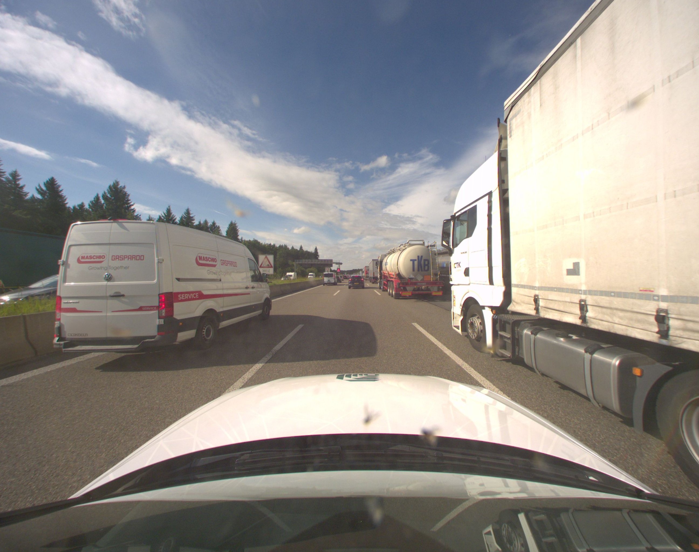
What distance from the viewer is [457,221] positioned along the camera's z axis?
243 inches

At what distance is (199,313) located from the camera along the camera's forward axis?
17.9 ft

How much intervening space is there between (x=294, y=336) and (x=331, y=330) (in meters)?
1.05

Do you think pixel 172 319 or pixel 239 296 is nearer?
pixel 172 319

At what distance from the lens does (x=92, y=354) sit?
3800 millimetres

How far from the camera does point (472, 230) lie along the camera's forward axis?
564cm

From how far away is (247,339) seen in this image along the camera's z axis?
246 inches

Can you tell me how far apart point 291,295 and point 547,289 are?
19.1m

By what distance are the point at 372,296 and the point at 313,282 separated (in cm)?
2270

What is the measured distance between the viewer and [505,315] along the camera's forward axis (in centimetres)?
423

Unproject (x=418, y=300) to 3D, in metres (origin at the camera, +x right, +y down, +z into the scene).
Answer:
(3.74, 1.47, 15.26)

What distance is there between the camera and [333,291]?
2452 cm

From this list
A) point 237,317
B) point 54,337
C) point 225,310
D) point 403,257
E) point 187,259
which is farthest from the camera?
point 403,257

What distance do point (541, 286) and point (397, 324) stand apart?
5.02m

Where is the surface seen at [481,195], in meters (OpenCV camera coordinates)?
(2.38, -1.47, 4.91)

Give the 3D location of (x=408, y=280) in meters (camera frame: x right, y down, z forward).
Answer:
(3.11, 0.33, 15.14)

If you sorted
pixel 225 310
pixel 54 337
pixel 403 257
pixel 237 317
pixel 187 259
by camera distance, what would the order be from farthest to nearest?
pixel 403 257, pixel 237 317, pixel 225 310, pixel 187 259, pixel 54 337

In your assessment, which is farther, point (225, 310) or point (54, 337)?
point (225, 310)

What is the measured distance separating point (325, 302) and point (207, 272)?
9.71m

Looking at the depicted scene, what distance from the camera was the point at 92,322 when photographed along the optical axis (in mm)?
3807

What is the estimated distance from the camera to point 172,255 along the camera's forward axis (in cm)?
467

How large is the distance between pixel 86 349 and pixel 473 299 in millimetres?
6470

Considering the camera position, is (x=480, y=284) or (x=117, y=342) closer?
(x=117, y=342)
